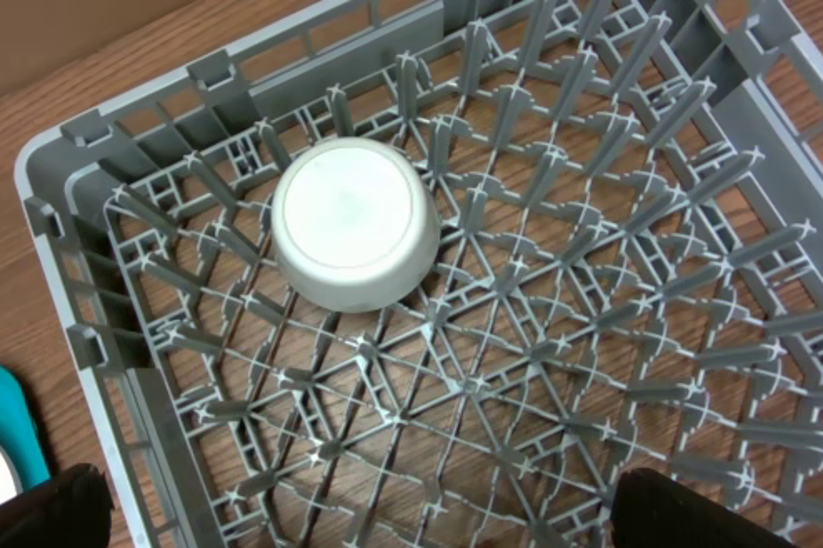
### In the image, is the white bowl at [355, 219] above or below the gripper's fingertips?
Above.

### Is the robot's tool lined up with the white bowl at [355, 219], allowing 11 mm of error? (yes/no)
No.

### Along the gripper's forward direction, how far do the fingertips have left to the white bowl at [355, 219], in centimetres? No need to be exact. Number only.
25

